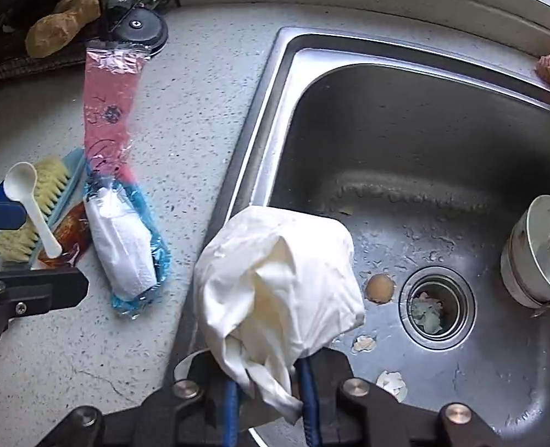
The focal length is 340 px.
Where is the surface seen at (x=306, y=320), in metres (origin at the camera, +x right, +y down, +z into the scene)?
(0.009, 0.026, 0.088)

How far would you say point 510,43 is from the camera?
0.291 metres

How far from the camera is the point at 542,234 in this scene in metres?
0.316

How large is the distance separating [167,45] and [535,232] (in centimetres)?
48.1

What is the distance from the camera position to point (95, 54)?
20.4cm

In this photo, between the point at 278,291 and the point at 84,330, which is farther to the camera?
the point at 84,330

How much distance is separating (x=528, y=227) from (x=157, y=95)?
423 millimetres

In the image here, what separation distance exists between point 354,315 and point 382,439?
0.152ft

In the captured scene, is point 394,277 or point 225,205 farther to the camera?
point 394,277

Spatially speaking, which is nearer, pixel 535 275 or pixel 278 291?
pixel 278 291

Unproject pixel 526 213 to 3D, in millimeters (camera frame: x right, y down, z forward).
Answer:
(283, -14, 299)

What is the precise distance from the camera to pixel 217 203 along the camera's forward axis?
0.738ft

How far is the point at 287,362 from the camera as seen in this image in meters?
0.085

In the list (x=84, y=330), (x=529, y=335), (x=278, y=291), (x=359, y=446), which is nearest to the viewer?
(x=359, y=446)

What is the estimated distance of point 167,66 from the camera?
0.999 feet

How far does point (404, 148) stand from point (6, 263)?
43.3 cm

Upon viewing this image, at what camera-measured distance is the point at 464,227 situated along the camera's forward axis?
1.343 feet

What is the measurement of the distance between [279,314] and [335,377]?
0.078 feet

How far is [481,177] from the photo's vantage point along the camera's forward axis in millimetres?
382

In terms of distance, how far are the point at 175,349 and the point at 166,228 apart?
0.276 feet

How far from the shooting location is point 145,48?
11.80 inches

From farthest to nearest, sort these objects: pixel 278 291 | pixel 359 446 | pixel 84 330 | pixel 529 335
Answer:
1. pixel 529 335
2. pixel 84 330
3. pixel 278 291
4. pixel 359 446

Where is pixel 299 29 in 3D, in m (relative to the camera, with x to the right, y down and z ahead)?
(0.026, -0.203, 0.307)
